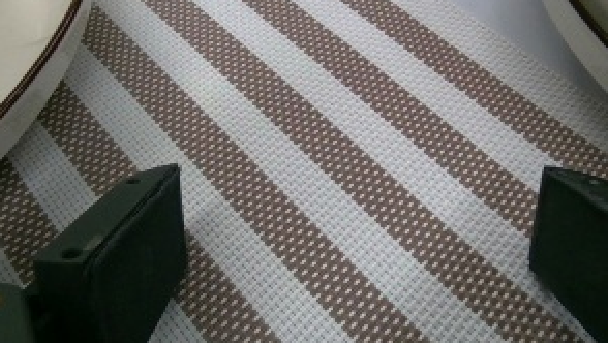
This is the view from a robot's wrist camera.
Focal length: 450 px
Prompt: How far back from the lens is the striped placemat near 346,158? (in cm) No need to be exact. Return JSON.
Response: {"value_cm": 11}

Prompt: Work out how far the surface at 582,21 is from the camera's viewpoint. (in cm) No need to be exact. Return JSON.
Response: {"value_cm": 9}

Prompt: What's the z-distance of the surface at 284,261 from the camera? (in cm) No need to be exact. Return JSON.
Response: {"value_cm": 10}

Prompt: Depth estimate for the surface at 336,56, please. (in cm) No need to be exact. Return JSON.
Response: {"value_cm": 13}

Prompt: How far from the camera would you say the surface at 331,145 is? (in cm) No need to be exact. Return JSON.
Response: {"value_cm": 11}

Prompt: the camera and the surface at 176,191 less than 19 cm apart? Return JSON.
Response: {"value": true}

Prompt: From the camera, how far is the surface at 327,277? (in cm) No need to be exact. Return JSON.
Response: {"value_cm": 10}

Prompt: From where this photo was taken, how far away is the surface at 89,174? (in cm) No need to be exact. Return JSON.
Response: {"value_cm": 11}

